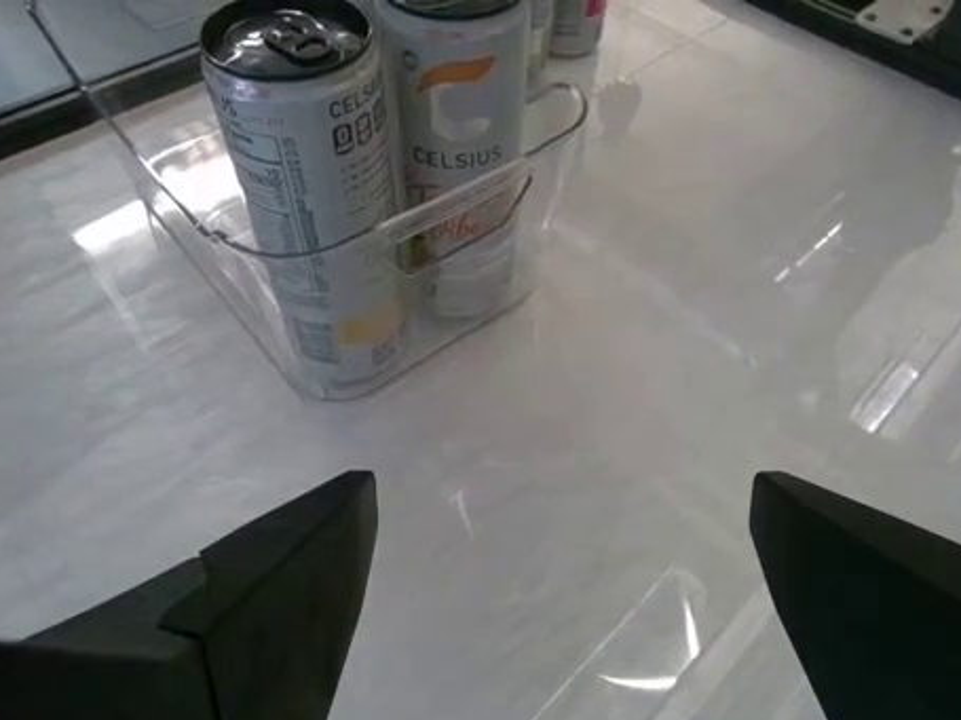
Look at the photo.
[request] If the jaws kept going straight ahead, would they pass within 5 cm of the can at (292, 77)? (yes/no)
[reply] no
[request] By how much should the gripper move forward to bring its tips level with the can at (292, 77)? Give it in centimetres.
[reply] 12.9 cm
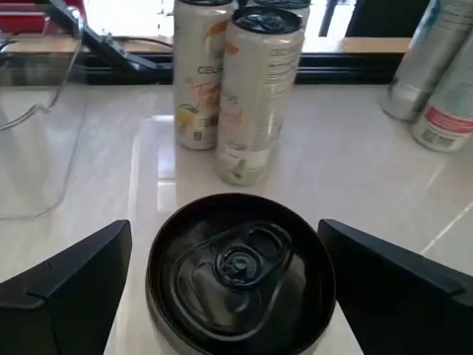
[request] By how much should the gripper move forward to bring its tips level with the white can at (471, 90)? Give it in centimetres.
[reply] 24.0 cm
